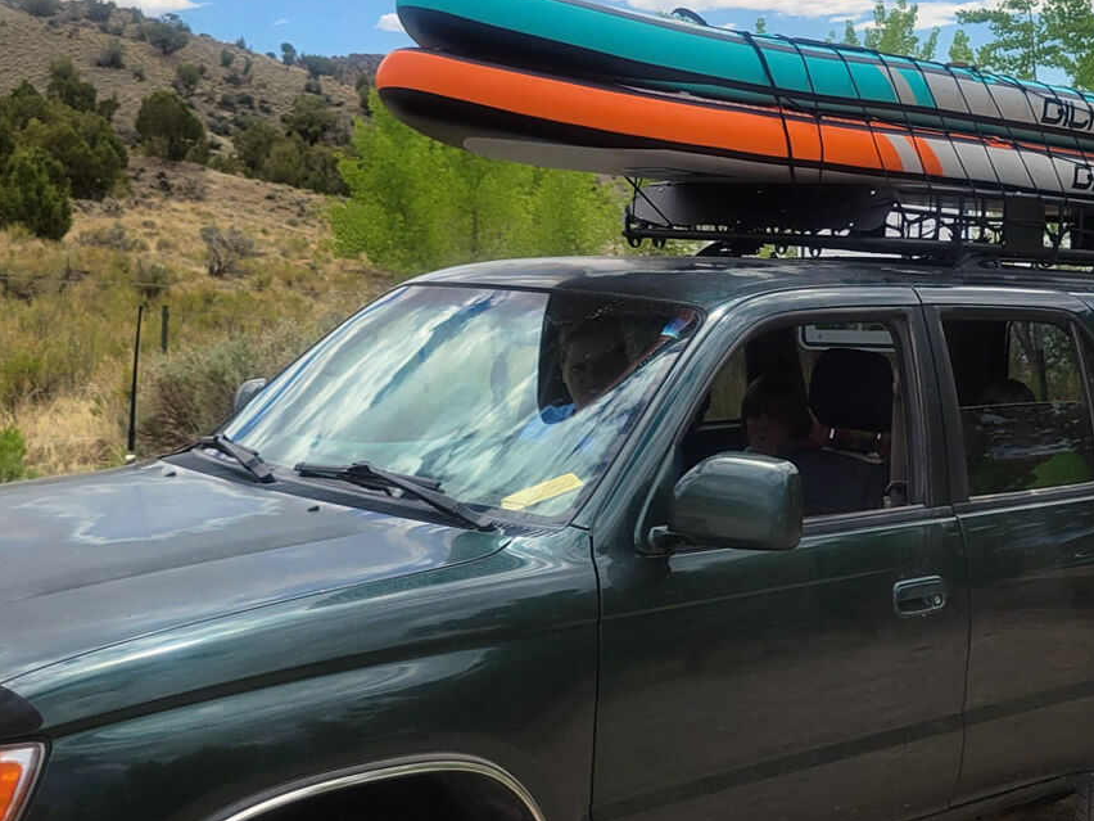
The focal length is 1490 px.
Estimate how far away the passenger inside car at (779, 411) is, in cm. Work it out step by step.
Edge pixels: (779, 374), (779, 457)
True span ≈ 23.8 cm
Span in the image = 457 - 374 = 83 px
Depth = focal length * true span / span in the image = 1490 * 23.8 / 83 = 427.3 cm
